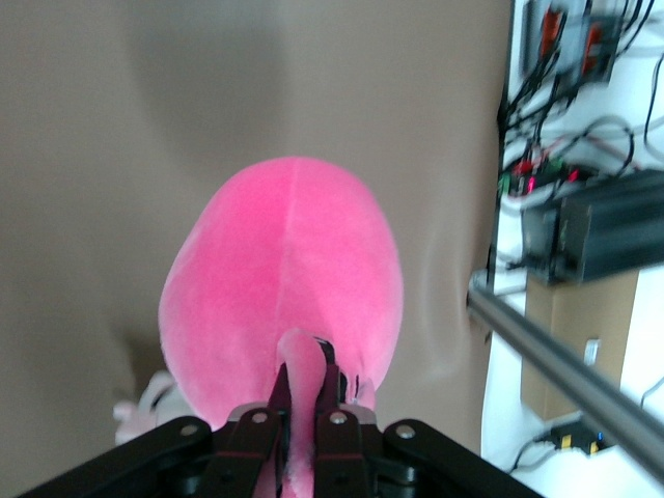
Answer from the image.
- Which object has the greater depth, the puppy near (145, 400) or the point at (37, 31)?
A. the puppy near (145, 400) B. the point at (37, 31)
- A
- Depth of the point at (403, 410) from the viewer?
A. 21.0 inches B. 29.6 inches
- B
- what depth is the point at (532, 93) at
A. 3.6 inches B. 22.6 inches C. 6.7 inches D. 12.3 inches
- B
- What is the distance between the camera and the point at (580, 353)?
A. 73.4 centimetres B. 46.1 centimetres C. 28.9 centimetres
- A
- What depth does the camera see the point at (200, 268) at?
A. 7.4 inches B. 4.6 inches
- A
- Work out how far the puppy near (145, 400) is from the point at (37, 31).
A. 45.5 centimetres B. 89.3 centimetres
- A
